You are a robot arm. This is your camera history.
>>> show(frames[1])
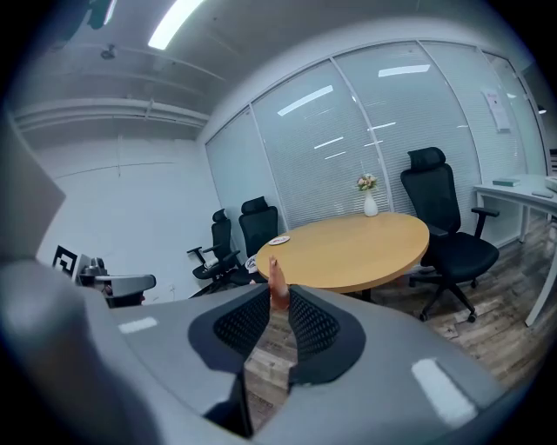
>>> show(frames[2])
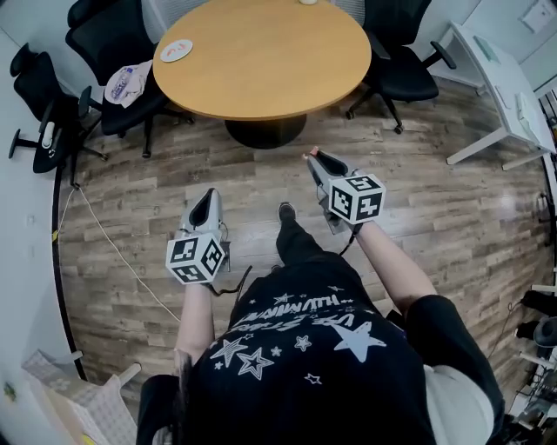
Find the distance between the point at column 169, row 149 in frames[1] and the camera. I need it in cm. about 155.9 cm
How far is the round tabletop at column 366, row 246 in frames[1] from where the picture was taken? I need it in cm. about 47.1 cm
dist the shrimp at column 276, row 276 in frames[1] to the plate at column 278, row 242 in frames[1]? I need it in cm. about 78.6 cm
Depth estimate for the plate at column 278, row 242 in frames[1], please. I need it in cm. about 89.1 cm
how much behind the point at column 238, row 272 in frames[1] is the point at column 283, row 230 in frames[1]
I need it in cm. about 29.3 cm
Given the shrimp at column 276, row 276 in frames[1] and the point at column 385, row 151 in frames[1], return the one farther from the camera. the point at column 385, row 151 in frames[1]
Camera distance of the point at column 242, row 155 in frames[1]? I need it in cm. about 154.9 cm
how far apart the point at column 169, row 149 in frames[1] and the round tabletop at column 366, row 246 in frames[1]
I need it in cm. about 267.7 cm
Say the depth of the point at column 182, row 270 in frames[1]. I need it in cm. about 152.8 cm
